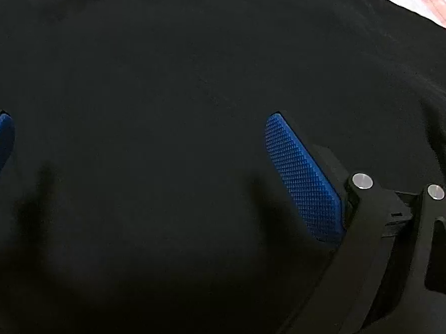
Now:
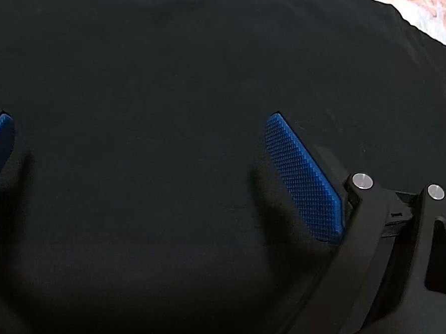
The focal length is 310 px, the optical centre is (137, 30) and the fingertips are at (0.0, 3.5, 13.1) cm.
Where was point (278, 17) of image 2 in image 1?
[189, 0]
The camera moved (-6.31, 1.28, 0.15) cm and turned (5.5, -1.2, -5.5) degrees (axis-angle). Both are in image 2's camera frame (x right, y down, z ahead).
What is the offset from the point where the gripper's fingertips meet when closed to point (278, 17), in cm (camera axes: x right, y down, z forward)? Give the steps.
Match in image 1: (189, 0)
Lens distortion: too large to triangulate
Depth by eye: about 20.0 cm
Right of the camera: about 9.9 cm
Down from the camera: about -0.9 cm
Offset = (right, down, depth) - fingertips = (9.9, -0.9, 20.0) - (0.0, 3.5, 13.1) = (9.9, -4.4, 6.9) cm
Between the fingers? no
